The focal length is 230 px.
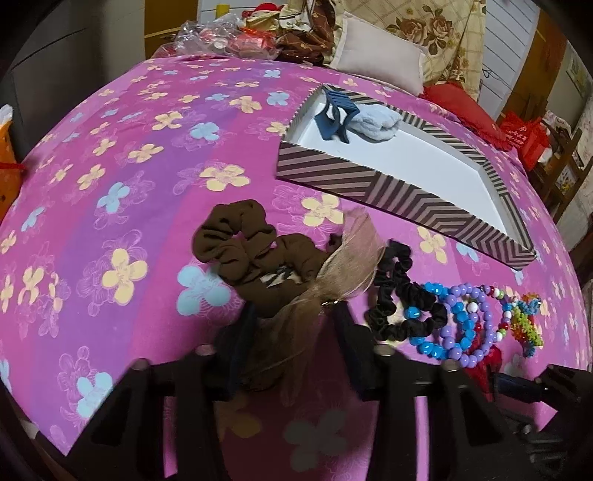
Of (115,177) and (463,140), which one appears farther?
(463,140)

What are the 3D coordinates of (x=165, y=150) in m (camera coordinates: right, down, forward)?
(-0.142, -0.106, 0.199)

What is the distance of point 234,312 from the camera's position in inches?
4.98

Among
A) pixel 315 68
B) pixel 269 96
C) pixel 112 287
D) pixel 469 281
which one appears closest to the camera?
pixel 112 287

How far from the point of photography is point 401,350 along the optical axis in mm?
126

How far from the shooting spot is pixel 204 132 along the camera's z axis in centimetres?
22.3

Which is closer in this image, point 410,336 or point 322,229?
point 410,336

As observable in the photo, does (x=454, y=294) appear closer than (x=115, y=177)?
Yes

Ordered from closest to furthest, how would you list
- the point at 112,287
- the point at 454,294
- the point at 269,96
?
the point at 112,287 → the point at 454,294 → the point at 269,96

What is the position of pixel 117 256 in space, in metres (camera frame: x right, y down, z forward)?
(-0.130, 0.006, 0.128)

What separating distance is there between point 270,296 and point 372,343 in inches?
2.38

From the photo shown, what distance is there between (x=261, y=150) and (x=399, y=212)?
14.8 centimetres

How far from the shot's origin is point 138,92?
30.6cm

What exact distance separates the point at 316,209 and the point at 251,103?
206mm

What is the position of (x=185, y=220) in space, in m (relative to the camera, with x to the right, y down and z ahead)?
(-0.083, -0.021, 0.155)

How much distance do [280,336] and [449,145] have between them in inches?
15.88

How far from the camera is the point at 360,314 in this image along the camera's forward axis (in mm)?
138

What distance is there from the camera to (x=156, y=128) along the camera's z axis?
0.223 metres

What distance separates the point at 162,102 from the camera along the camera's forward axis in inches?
10.71

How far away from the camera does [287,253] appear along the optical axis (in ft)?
0.414

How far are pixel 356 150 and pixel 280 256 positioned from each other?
0.611 ft

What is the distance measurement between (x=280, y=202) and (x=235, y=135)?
11.6 centimetres

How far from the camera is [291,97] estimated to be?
311mm
